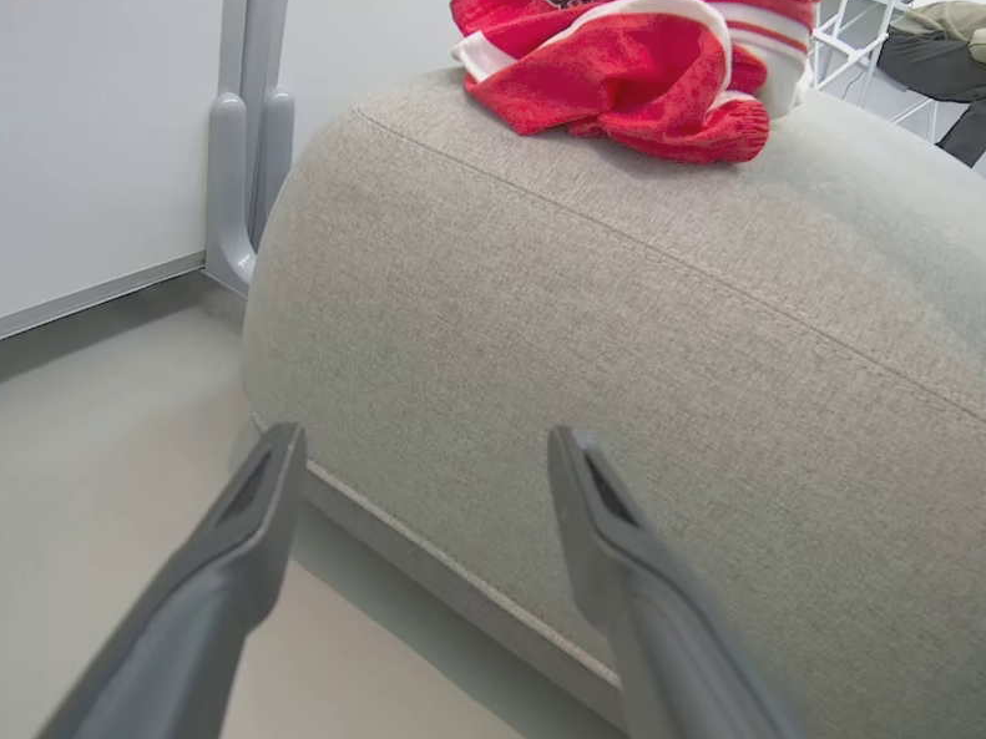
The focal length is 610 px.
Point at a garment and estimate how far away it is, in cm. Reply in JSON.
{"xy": [653, 65], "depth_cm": 27.5}
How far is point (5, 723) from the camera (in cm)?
33.9
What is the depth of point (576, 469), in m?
0.094
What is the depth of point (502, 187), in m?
0.289
